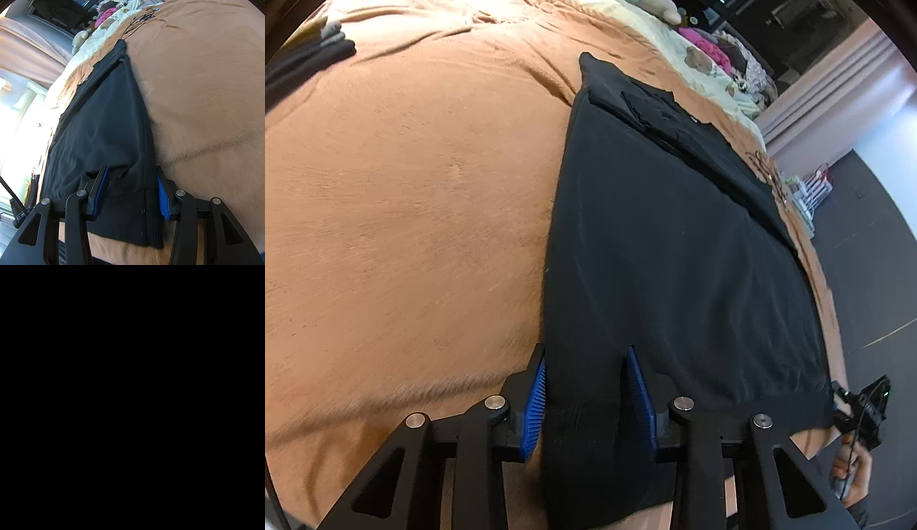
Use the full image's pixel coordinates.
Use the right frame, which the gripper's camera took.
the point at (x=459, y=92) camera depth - 0.171 metres
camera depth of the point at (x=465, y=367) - 0.088 metres
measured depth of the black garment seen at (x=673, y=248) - 0.197 metres
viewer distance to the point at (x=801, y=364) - 0.243 metres
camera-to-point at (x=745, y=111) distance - 1.305 metres
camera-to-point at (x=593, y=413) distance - 0.100 metres
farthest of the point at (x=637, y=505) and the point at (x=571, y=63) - The point at (x=571, y=63)
